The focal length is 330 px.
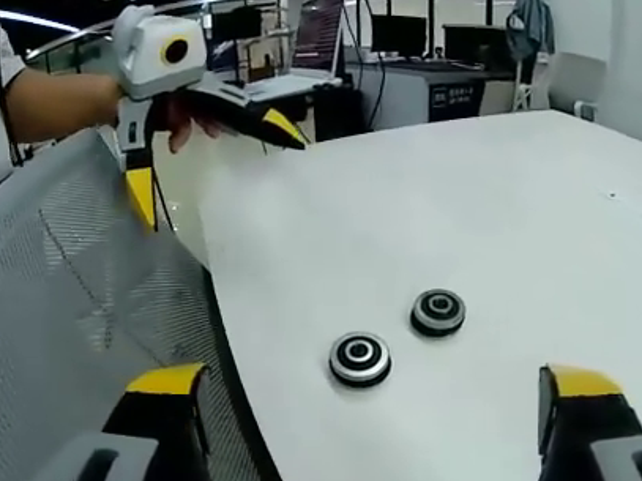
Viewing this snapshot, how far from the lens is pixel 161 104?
0.277 meters

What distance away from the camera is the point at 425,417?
0.196 meters

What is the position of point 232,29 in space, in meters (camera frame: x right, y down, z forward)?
(-0.968, -2.103, 2.827)

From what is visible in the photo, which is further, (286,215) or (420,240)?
(286,215)

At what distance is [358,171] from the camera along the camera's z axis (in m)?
0.552

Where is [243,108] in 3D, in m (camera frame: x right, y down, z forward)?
(-0.074, -0.120, 0.287)

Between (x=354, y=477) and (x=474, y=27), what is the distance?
3297 millimetres

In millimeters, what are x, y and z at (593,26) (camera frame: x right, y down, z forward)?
(1774, -1411, 1303)

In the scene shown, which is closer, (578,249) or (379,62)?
(578,249)

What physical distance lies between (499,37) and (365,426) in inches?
113.03

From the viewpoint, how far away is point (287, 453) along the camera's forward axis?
186 mm

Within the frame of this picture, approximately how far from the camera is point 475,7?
105.96 inches

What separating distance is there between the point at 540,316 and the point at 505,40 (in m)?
2.644

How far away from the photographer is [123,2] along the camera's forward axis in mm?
3302

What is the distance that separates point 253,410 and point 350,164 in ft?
1.489

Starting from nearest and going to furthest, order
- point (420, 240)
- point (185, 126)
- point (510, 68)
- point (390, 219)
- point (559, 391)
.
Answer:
point (559, 391)
point (185, 126)
point (420, 240)
point (390, 219)
point (510, 68)

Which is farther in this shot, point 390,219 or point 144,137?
point 390,219

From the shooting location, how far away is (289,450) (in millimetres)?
188

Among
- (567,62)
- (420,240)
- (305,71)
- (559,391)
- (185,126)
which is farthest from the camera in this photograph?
(567,62)

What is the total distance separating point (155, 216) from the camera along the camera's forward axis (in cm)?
23.2

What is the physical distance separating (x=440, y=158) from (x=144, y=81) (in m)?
0.508

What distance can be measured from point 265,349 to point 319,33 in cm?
75.2

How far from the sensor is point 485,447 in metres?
0.166
